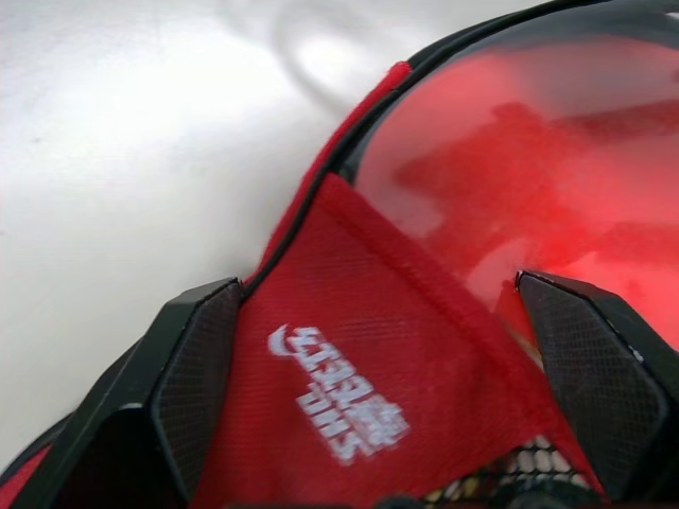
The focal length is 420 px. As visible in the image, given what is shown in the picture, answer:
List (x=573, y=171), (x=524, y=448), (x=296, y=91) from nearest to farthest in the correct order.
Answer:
1. (x=524, y=448)
2. (x=573, y=171)
3. (x=296, y=91)

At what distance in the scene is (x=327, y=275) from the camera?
10.2 centimetres

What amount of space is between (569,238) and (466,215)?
2.8 centimetres

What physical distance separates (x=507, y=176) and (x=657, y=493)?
0.258 ft

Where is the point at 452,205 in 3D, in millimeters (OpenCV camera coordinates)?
(31, -13, 110)

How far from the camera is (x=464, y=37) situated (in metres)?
0.13

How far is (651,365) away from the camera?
2.44 inches

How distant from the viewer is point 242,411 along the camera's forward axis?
8.9cm

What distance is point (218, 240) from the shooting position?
127 millimetres

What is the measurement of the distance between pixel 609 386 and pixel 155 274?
113 mm

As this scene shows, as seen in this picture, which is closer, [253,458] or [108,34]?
[253,458]

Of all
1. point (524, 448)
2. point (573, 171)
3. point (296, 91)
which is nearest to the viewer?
point (524, 448)

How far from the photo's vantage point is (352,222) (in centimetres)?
10.5

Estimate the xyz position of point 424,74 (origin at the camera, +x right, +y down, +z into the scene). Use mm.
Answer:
(27, -54, 124)

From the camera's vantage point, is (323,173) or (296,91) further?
(296,91)

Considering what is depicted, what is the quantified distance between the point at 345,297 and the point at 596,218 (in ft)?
0.24

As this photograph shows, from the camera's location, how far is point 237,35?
0.558ft

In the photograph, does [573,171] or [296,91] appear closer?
[573,171]

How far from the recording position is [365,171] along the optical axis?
111 millimetres

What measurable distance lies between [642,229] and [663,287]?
0.02 metres

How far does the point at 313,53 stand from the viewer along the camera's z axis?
0.551 ft

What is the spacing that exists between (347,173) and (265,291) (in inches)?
1.46

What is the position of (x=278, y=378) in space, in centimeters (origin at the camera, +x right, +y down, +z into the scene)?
(-1.2, 2.8, 9.3)
